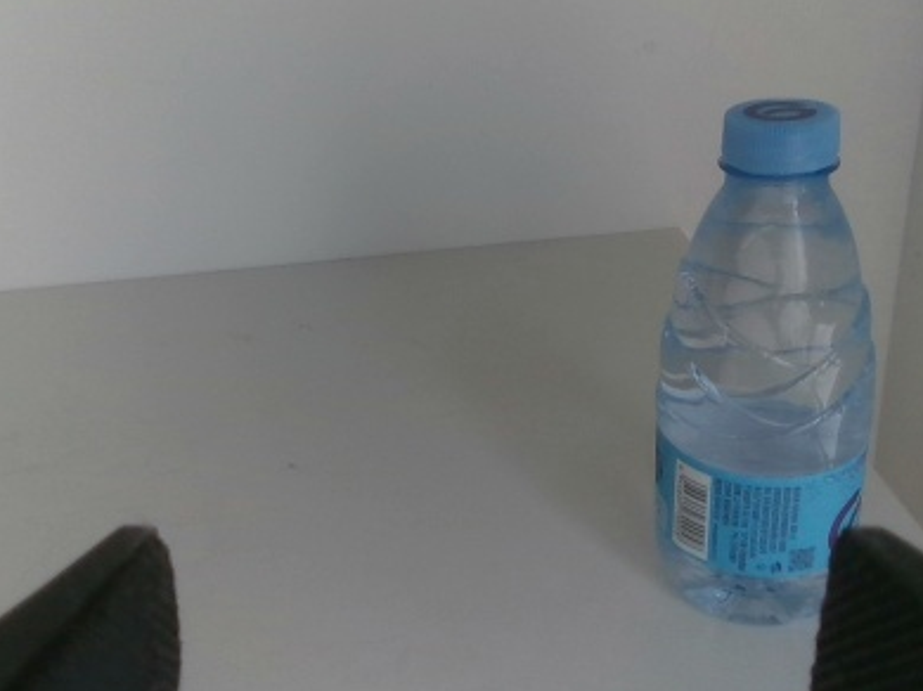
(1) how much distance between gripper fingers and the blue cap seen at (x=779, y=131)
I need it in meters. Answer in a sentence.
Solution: The gap between the jaw tips and the blue cap seen at (x=779, y=131) is about 0.215 meters.
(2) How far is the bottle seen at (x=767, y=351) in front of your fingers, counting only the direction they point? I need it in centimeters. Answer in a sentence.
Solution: In the gripper's forward direction, the gap from the tips to the bottle seen at (x=767, y=351) measures 19.0 centimeters.
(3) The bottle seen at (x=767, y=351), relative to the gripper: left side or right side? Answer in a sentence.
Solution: In the photo, the bottle seen at (x=767, y=351) is found to the right of the gripper.
